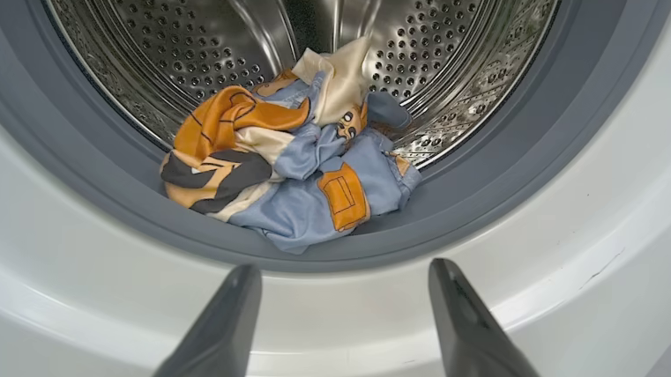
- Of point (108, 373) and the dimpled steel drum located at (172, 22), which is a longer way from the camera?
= dimpled steel drum located at (172, 22)
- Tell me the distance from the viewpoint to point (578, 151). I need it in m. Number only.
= 0.239
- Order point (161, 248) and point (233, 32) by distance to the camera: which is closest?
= point (161, 248)
